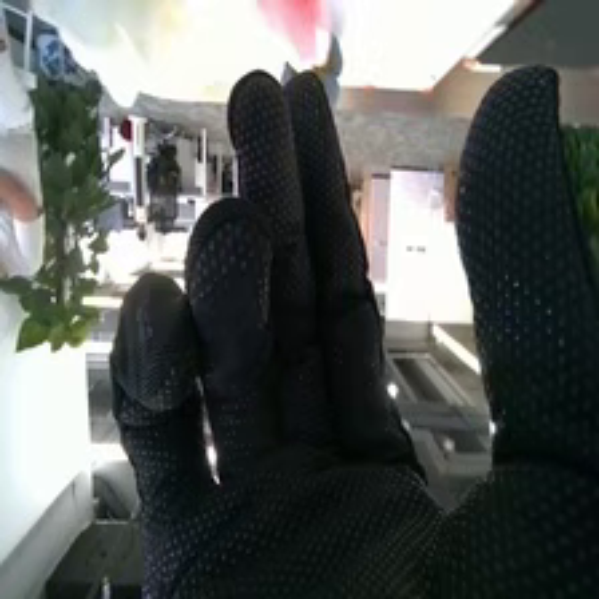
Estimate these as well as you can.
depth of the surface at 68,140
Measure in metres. 2.060
